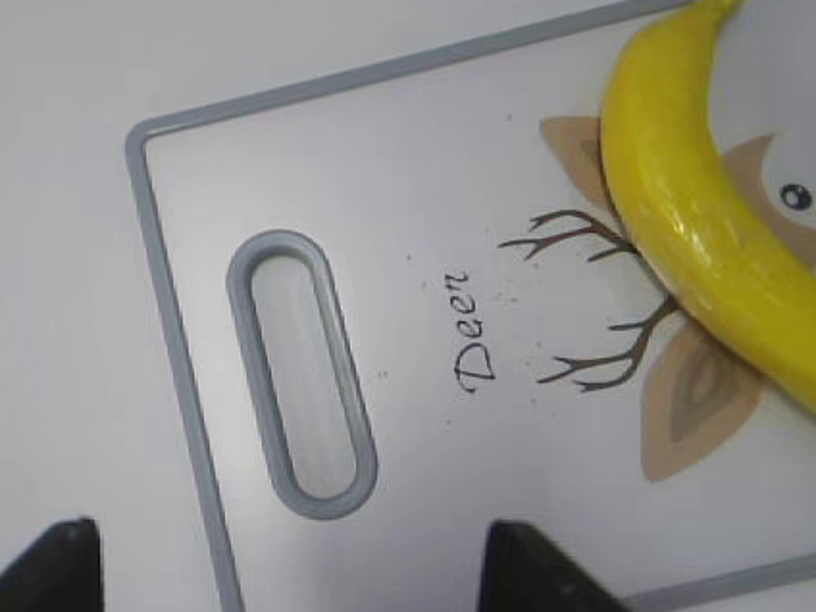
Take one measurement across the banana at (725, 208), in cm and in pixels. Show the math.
Physical size ≈ 14.3 cm
Endpoints: (655, 21), (799, 403)
Apparent size = sqrt((799 - 655)^2 + (403 - 21)^2) = 408 px
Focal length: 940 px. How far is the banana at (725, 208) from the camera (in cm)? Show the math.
Distance = focal length * physical size / apparent size = 940 * 14.3 / 408 = 32.9 cm
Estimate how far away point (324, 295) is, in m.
0.362
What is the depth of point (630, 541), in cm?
34.4
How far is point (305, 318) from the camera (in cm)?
36.5
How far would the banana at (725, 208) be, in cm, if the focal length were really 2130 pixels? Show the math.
Distance = focal length * physical size / apparent size = 2130 * 14.3 / 408 = 74.7 cm
